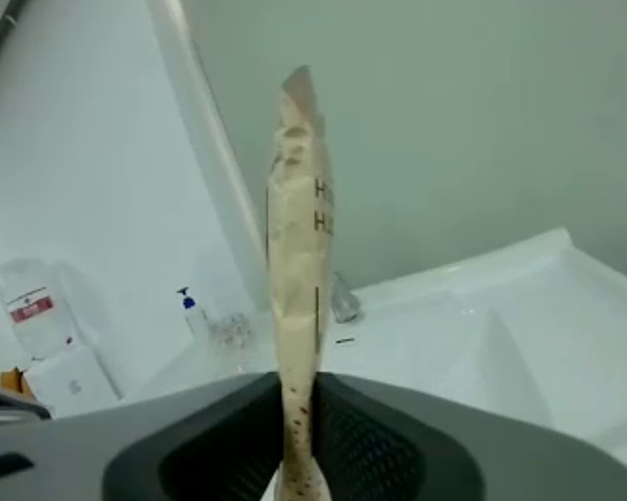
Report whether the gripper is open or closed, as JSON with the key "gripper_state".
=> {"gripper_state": "closed"}
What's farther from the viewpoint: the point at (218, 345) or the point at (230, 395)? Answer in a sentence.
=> The point at (218, 345) is the farther one.
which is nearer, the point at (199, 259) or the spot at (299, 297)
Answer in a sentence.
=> It looks like the spot at (299, 297) is nearer.
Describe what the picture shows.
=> A gripper with dark pads pinches a crumpled beige paper-like item with dark lettering, with a pump bottle and other items on a white surface behind it.
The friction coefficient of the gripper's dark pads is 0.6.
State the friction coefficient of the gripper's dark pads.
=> 0.6
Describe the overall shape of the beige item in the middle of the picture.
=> Long and narrow, with a pointed top
